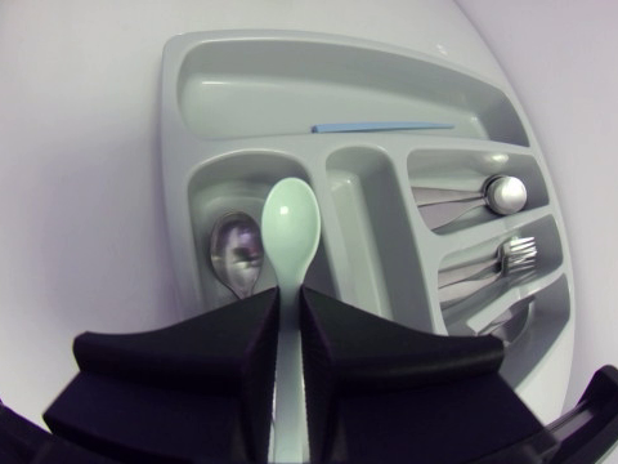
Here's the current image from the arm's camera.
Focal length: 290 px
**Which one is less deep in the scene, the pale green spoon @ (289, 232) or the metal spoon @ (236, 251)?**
The pale green spoon

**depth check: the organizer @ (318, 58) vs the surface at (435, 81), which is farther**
The surface at (435, 81)

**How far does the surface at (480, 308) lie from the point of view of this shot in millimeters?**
195 millimetres

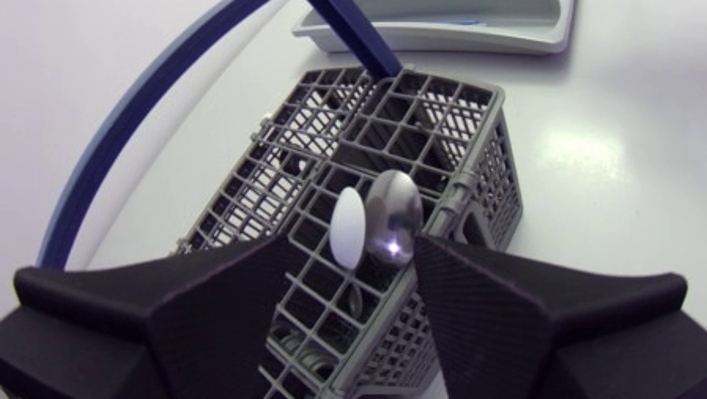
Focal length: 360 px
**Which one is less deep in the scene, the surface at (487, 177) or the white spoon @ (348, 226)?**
The white spoon @ (348, 226)

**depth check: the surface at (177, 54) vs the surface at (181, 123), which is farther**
The surface at (181, 123)

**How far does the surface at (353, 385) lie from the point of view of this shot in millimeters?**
131 millimetres

